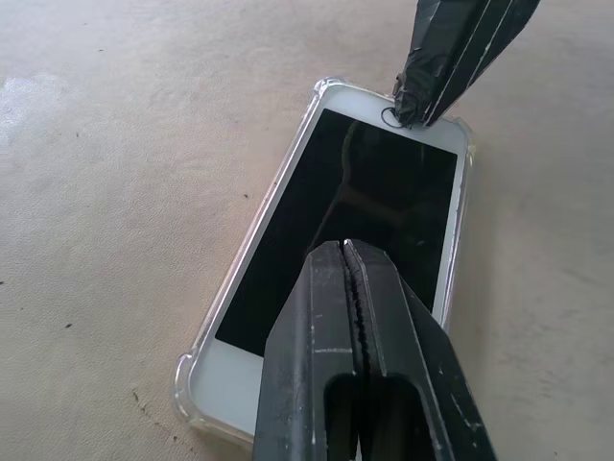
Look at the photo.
Check which of pixel <282, 262> and pixel <592, 199> is farther from the camera. Answer in a sentence.
=> Checking pixel <282, 262> against pixel <592, 199>, the farther from the camera turns out to be pixel <592, 199>.
How far is pixel <322, 88> from me, looking through this camera? Answer in a sentence.
=> From where the picture was taken, pixel <322, 88> is about 14.9 cm away.
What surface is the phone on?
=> It is lying on a plain, beige-grey surface with a few dark specks.
How much distance separates the camera from pixel <101, 331>? Answer in a sentence.
=> From the viewpoint of this photo, pixel <101, 331> is 9.6 cm away.
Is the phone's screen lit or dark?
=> The phone's screen is dark.
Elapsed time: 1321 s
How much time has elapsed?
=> 1321 seconds have elapsed.
Depth to pixel <325, 69>, please. Answer in a sentence.
=> The depth at pixel <325, 69> is 15.6 cm.
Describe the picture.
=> A white smartphone in a clear case lies face up on a beige-grey surface, with a dark gripper jaw in front of it and another dark, tape-wrapped piece over its top end.
